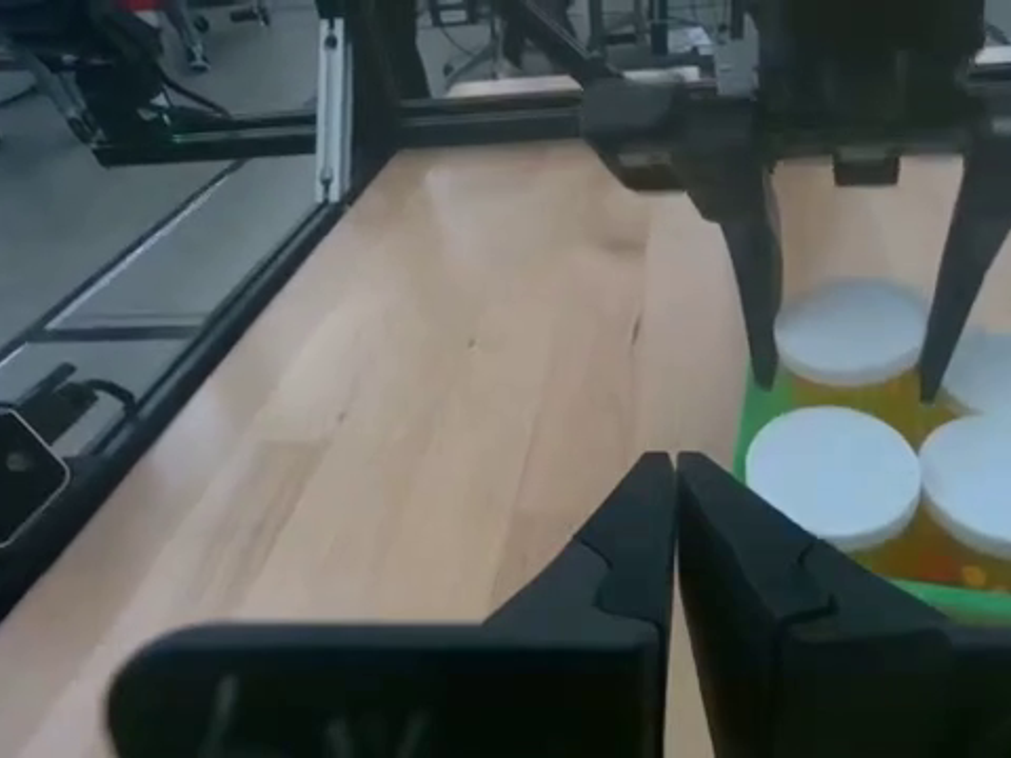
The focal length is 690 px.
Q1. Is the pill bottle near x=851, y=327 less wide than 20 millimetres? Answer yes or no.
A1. No

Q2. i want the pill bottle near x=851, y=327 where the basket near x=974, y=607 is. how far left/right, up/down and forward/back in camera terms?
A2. Right: 15 millimetres, down: 71 millimetres, back: 42 millimetres

